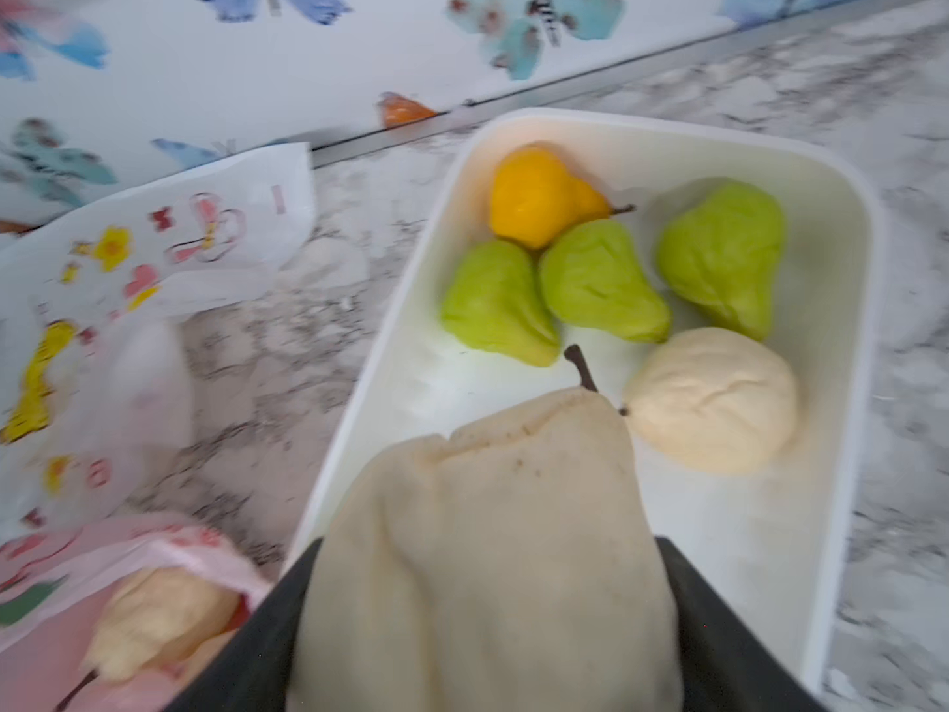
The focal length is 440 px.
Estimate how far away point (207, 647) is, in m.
0.277
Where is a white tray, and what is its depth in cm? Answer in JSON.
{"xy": [853, 254], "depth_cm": 23.3}
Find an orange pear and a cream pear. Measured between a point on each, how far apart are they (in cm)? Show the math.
Orange pear: at (533, 197), depth ≈ 28.6 cm
Cream pear: at (494, 471), depth ≈ 8.0 cm
Offset in the image plane ≈ 10.5 cm
Depth offset = 28.6 - 8.0 = 20.6 cm
Straight-line distance = sqrt(offset in the image plane^2 + depth offset^2) = sqrt(10.5^2 + 20.6^2) = 23.1 cm
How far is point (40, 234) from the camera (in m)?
0.428
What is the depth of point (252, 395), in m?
0.374
